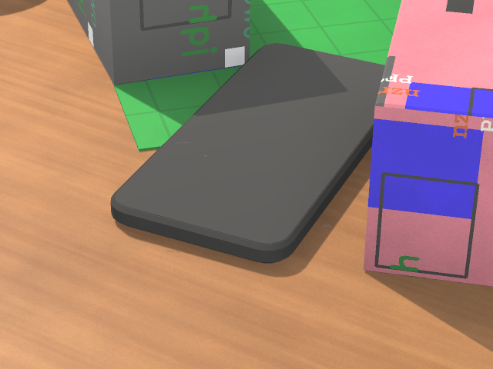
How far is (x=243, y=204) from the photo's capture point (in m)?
0.470

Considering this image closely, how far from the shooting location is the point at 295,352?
1.361 ft

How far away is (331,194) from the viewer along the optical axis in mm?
483

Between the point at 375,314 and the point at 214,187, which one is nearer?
the point at 375,314

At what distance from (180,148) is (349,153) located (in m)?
0.065

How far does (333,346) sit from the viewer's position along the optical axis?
41.7 cm

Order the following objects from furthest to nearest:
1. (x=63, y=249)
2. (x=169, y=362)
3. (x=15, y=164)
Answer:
(x=15, y=164) → (x=63, y=249) → (x=169, y=362)

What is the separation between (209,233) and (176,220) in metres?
0.014

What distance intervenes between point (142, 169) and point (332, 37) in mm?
153

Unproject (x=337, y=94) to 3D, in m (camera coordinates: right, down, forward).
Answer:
(0.038, -0.037, 0.539)

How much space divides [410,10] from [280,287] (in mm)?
115

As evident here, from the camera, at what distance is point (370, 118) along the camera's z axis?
0.523m

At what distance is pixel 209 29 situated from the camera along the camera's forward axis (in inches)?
22.15

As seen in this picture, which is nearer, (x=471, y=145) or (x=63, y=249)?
(x=471, y=145)

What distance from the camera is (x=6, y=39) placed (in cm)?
60.1

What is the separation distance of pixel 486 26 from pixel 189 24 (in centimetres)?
14.6

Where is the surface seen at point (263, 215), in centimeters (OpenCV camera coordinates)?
(0.6, 1.1, 46.4)

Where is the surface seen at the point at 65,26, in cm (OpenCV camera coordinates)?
(-8.6, -7.5, 61.3)

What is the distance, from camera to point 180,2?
55.1 centimetres

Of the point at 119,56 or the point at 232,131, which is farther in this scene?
the point at 119,56

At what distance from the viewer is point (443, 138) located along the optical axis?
1.368 feet

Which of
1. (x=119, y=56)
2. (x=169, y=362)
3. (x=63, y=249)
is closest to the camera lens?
(x=169, y=362)

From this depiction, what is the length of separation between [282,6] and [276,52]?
66 millimetres
